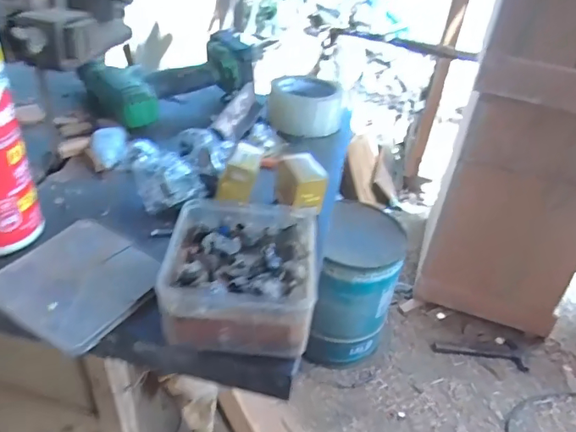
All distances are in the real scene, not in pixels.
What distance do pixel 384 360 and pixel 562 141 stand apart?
2.570ft

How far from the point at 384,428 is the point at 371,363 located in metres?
0.189

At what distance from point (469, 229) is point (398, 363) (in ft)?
1.691

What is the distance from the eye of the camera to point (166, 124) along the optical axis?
0.657 m

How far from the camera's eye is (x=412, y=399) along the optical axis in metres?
1.348

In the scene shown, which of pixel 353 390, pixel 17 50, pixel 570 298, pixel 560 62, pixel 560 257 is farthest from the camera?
pixel 570 298

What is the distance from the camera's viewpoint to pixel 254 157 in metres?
0.497

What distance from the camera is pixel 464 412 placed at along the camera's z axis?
1.344 meters

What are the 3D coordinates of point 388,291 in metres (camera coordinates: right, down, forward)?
(0.265, 0.200, 1.313)

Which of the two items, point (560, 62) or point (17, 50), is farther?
point (560, 62)

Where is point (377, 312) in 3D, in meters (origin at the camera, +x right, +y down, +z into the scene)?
(0.240, 0.260, 1.334)

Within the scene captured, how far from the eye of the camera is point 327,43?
191.0 cm

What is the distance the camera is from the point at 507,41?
1.249 m

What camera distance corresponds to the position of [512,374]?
1460mm

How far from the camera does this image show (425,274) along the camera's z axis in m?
1.742

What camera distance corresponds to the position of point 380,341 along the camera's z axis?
145.8cm

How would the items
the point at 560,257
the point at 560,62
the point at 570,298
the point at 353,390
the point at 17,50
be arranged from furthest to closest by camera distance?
the point at 570,298, the point at 560,257, the point at 353,390, the point at 560,62, the point at 17,50

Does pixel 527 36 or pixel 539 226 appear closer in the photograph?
pixel 527 36

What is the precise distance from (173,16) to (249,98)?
176.2cm

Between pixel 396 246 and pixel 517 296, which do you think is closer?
pixel 396 246

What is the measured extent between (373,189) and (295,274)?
5.971 feet

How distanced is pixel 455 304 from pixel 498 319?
14.6 centimetres

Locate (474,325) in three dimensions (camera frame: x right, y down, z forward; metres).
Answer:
(0.635, 0.373, 1.690)
